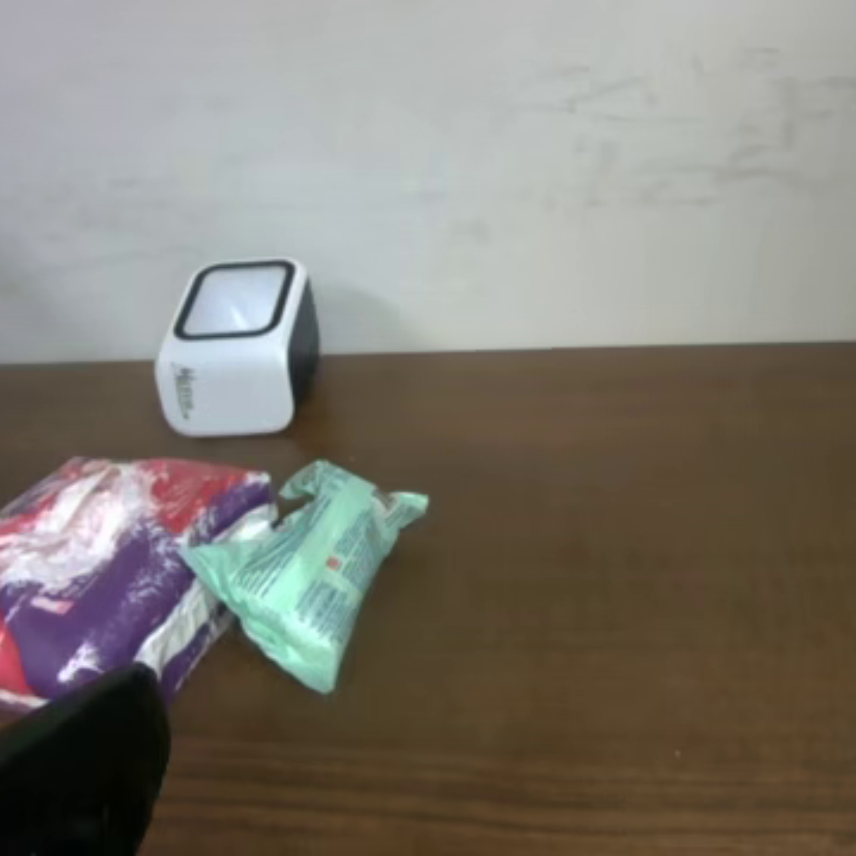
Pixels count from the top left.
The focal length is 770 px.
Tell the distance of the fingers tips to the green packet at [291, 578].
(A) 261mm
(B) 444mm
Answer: A
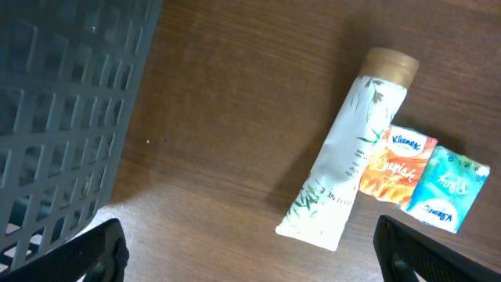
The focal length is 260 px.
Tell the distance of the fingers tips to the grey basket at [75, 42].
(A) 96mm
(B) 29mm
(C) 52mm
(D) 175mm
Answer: D
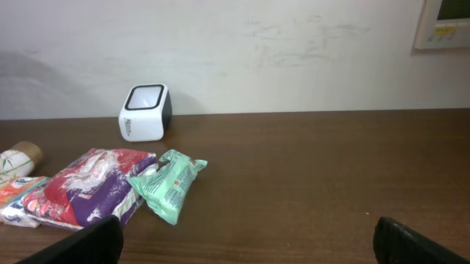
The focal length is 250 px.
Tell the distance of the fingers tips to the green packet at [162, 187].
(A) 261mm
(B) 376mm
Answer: A
